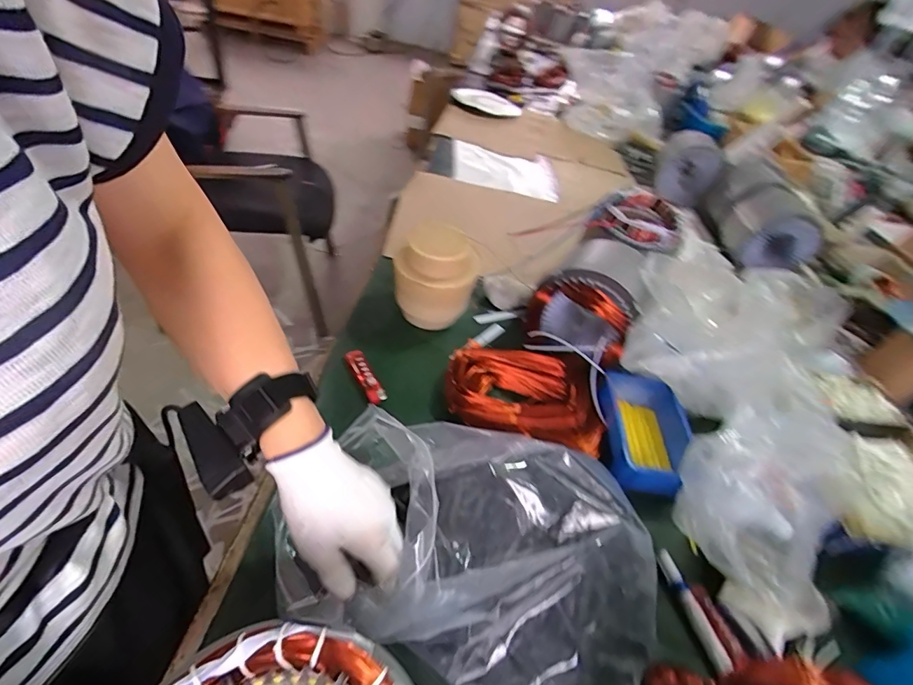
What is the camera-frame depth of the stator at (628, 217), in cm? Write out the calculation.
Opposite edges: (592, 210), (681, 240)
Actual size across the line of sight ≈ 15.8 cm
Size in pixels = sqrt((681 - 592)^2 + (240 - 210)^2) = 94 px
Focal length ≈ 450 px
Depth = focal length * actual size / size in pixels = 450 * 15.8 / 94 = 75.6 cm
